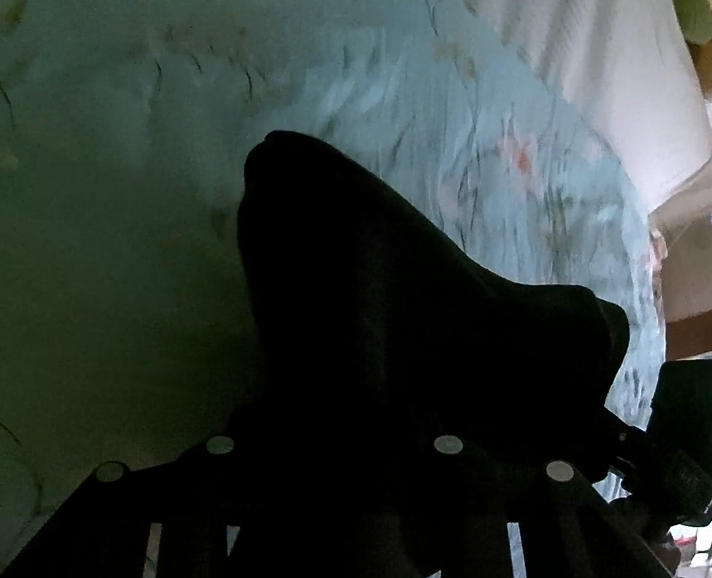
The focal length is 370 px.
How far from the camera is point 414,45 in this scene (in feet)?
0.944

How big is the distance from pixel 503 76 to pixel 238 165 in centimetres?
36.4

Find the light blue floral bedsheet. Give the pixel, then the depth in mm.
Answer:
[69, 235], 137 mm

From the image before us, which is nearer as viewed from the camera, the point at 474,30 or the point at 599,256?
the point at 474,30

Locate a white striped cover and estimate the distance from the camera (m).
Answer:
(554,23), 0.350 m

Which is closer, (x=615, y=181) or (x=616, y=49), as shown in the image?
(x=616, y=49)

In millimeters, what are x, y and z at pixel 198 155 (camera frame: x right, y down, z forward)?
(-86, -73, 183)

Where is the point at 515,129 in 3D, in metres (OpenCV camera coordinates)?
(0.198, -0.192, 0.397)

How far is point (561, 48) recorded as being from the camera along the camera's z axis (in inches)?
15.29

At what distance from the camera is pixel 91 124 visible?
0.478 ft

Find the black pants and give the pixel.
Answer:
(378,332)

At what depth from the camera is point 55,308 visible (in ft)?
0.425

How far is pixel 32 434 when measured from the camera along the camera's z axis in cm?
11.0

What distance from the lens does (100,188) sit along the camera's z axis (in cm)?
14.9

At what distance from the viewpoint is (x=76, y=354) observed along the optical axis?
0.435 ft

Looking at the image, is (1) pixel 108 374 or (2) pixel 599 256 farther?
(2) pixel 599 256

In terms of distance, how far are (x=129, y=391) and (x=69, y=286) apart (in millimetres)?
57

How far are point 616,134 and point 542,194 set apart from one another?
34.0 cm

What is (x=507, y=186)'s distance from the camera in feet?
1.235

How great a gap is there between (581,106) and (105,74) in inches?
26.08
